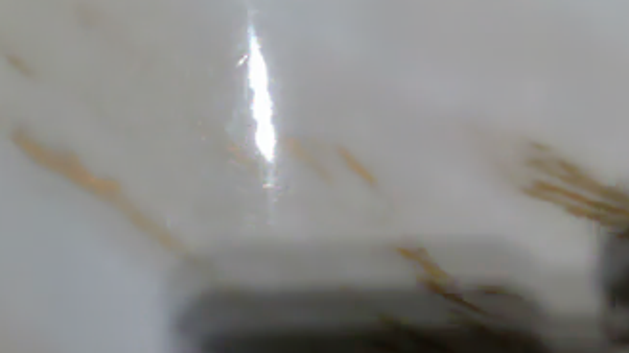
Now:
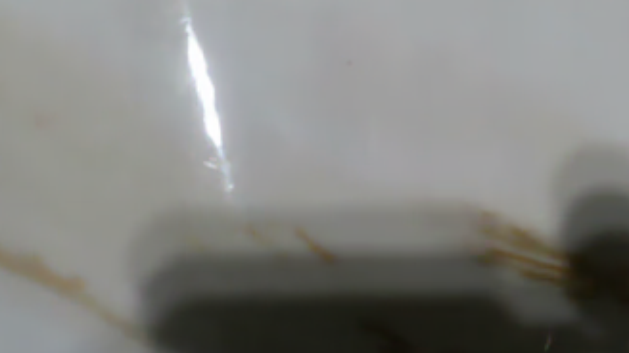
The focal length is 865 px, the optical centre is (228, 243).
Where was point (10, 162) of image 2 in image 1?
[56, 57]
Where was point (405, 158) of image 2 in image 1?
[456, 82]
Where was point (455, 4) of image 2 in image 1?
out of view
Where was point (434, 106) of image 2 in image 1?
[490, 31]
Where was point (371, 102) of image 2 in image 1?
[425, 22]
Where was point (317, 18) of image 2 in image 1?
out of view
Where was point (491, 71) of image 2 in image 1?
out of view
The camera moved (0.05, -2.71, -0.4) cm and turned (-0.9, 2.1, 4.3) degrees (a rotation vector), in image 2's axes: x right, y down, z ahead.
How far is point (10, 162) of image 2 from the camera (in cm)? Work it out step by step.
Match in image 1: (56, 57)
Lens distortion: small
Corrected for the turn = (56, 57) rotated by (0.9, -2.1, -4.3) degrees = (8, 56)
Shift in y = 56 - 162 = -106 px
Pixels from centre = 56 - 243 = -187 px
Depth = (focal length * move down - pixels from centre * move ahead) / shift = (865 * (-2.71) - (-187) * (-0.4)) / (-106) = (-2344.15 - 74.8) / (-106) = -2418.95 / (-106) = 22.8 cm
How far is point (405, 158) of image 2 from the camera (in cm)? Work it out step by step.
Match in image 1: (456, 82)
Lens distortion: small
Corrected for the turn = (456, 82) rotated by (0.9, -2.1, -4.3) degrees = (410, 54)
Shift in y = 54 - 158 = -104 px
Pixels from centre = 54 - 243 = -189 px
Depth = (focal length * move down - pixels from centre * move ahead) / shift = (865 * (-2.71) - (-189) * (-0.4)) / (-104) = (-2344.15 - 75.6) / (-104) = -2419.75 / (-104) = 23.3 cm
